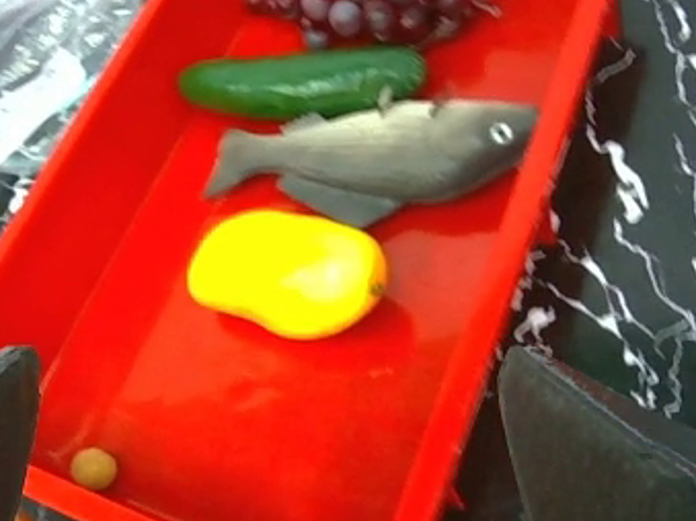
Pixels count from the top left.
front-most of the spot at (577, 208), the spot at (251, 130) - the spot at (577, 208)
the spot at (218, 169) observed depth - 51.0 cm
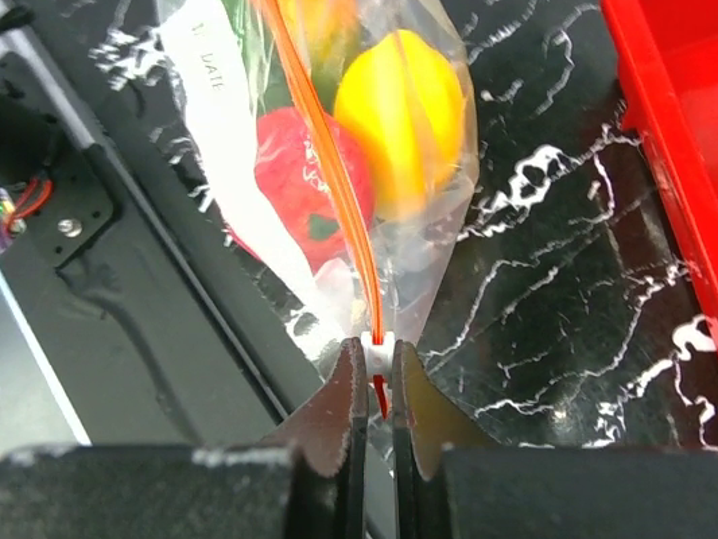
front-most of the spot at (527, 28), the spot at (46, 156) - the spot at (527, 28)
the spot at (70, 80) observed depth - 45.1 cm
